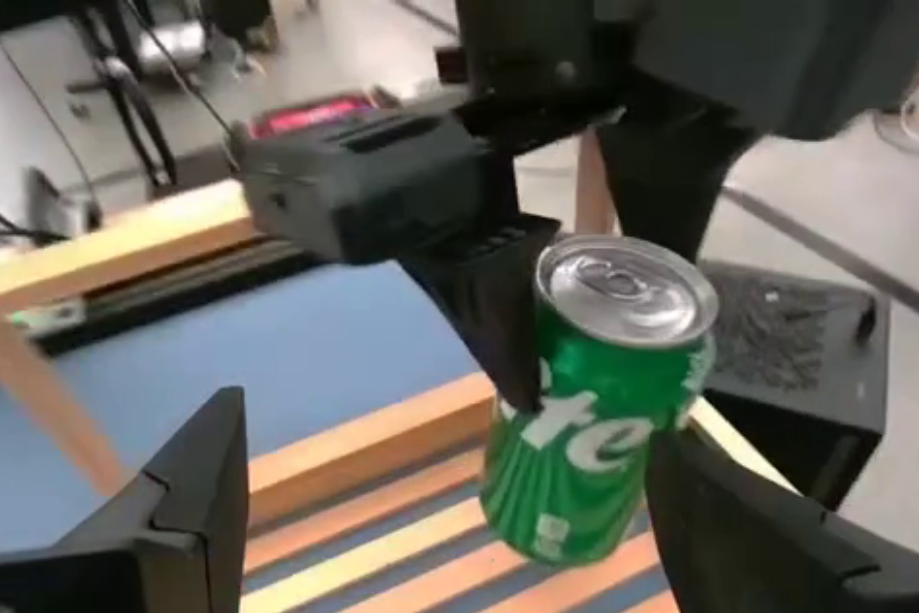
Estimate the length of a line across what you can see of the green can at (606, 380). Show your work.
True size ≈ 11.8 cm
Edge pixels: (557, 567), (643, 241)
Size in the image = √((643 - 557)² + (567 - 241)²) = 337 px
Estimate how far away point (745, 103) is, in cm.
13.5
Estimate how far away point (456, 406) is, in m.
0.334
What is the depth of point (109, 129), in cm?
234.7
